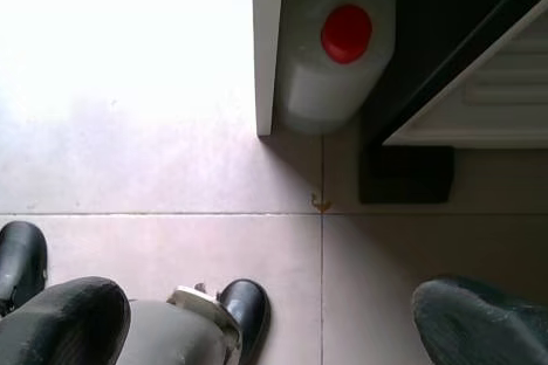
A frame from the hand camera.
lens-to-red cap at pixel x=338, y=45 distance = 39.2 centimeters
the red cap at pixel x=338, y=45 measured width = 4.0 centimeters
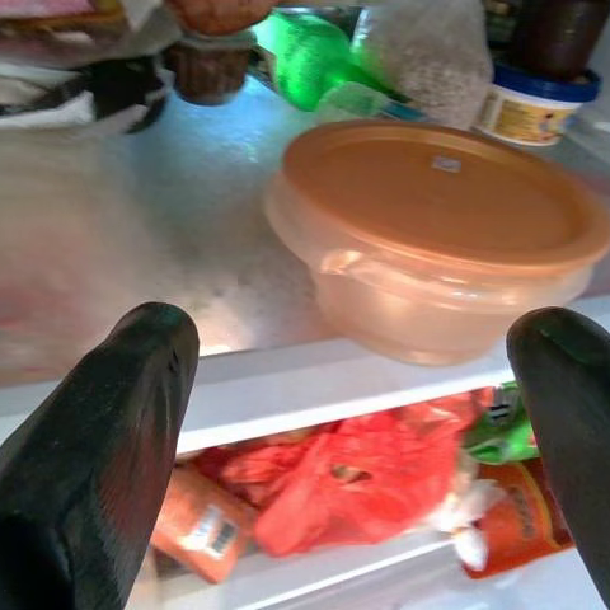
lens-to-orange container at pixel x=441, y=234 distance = 17.8 centimeters
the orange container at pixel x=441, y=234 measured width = 12.0 centimeters
